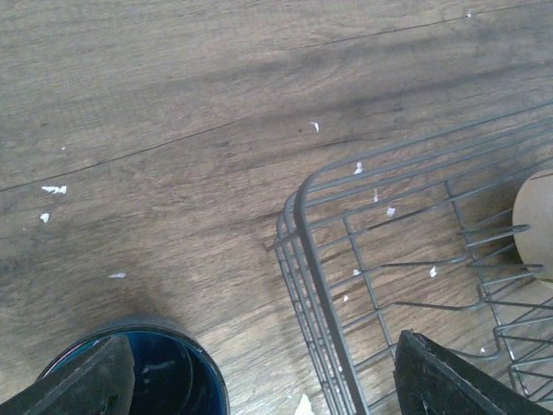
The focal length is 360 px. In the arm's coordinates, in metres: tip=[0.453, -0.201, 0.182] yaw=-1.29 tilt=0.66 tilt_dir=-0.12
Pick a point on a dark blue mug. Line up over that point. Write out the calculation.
Dark blue mug: at (179, 401)
Spot straight below the gripper: (195, 313)
Offset right in the image ≈ -0.010 m
Offset up in the image ≈ -0.057 m
Image right, in the arm's axes = (cos(yaw), sin(yaw)) = (cos(-1.29), sin(-1.29)) = (0.277, -0.961)
Image up, in the arm's axes = (-sin(yaw), cos(yaw)) = (0.961, 0.277)
Move = offset right · image right + offset up · image up = -0.010 · (0.277, -0.961) + (-0.057) · (0.961, 0.277) = (-0.058, -0.006) m
New position = tip + move = (0.453, -0.201) + (-0.058, -0.006) = (0.395, -0.207) m
Distance to move = √((-0.058)² + (-0.006)²) = 0.058 m
Lined up before moving (within 0.02 m)? 0.058 ≥ 0.02, so no
